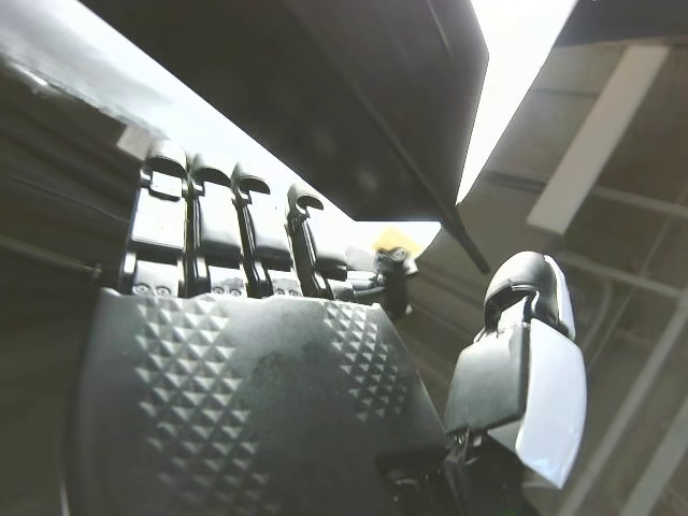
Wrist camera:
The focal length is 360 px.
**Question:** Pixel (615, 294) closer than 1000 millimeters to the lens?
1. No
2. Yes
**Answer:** 1.

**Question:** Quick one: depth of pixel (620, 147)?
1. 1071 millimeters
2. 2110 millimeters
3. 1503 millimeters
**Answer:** 2.

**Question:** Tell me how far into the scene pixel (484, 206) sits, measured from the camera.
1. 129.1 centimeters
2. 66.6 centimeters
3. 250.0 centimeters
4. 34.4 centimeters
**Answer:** 3.

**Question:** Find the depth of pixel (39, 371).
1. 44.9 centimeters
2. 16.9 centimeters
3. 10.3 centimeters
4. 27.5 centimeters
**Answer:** 1.

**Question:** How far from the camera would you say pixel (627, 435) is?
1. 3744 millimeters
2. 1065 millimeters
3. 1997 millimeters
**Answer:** 3.

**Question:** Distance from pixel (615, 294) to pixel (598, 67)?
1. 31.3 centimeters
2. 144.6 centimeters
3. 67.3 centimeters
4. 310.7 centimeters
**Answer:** 2.

